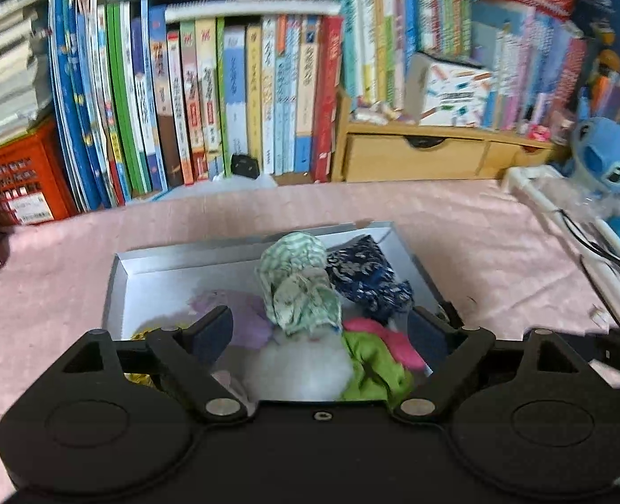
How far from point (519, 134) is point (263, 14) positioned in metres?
0.45

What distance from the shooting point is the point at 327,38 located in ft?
1.06

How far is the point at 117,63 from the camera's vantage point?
0.936 ft

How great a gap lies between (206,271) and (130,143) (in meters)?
0.20

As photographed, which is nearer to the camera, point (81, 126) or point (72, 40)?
point (72, 40)

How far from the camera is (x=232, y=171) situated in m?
0.46

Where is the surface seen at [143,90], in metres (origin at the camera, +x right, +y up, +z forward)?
(-0.200, 0.187, 0.325)

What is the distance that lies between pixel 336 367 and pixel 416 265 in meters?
0.16

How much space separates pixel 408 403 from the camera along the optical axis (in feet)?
0.20

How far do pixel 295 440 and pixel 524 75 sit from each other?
0.59 m

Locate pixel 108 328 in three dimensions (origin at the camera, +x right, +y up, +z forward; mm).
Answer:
(-169, -66, 238)

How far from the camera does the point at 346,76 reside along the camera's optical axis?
1.280 ft

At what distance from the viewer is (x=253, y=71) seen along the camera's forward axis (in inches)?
14.35

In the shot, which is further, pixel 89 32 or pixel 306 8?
pixel 306 8

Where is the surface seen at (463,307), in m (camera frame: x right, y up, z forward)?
(0.159, -0.060, 0.318)

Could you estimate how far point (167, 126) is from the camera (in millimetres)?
369

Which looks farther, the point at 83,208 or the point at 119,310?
the point at 83,208

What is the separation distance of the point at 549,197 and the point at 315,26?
1.391ft

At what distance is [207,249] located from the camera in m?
0.31

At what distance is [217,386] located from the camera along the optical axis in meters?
0.07

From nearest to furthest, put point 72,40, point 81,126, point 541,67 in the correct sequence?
point 72,40
point 81,126
point 541,67

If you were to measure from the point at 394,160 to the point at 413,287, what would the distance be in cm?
20.3

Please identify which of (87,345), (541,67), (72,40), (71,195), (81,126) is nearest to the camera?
(87,345)
